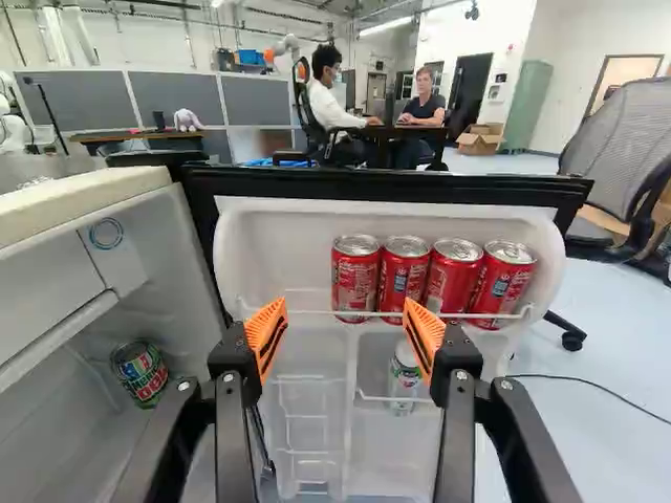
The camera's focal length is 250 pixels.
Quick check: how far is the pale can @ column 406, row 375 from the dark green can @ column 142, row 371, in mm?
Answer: 407
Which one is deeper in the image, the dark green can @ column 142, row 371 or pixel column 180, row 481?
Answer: dark green can @ column 142, row 371
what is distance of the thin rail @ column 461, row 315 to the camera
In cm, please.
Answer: 29.3
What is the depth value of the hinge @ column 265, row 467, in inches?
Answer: 22.8
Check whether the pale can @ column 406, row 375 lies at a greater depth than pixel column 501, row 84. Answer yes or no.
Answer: no
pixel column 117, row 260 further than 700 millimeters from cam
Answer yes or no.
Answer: no
